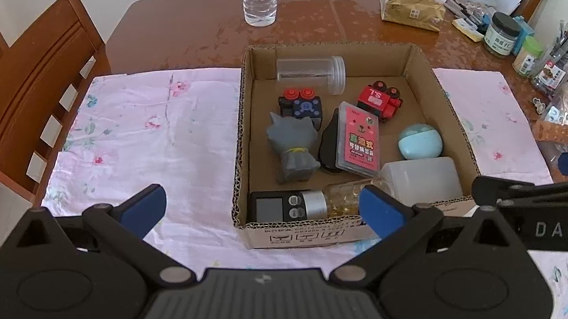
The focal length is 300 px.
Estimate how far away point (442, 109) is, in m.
0.316
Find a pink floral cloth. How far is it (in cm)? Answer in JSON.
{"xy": [163, 127], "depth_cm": 39.0}
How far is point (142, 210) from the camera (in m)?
0.112
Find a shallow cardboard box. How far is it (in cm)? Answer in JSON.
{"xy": [402, 65], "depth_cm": 40.9}
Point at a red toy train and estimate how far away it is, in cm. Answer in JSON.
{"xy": [380, 99], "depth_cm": 35.4}
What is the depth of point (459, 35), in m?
0.520
